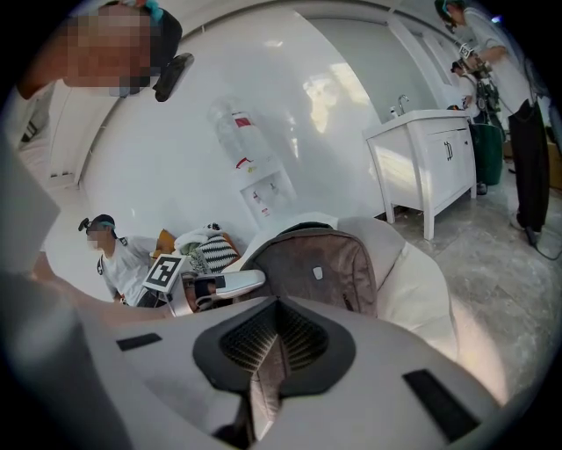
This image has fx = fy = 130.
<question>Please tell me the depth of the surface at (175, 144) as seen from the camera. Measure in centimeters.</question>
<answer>85.1</answer>
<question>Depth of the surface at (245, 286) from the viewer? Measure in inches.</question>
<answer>6.8</answer>
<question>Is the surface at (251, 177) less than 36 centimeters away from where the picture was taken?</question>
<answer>No.</answer>
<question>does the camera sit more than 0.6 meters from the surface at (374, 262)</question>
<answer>No.</answer>
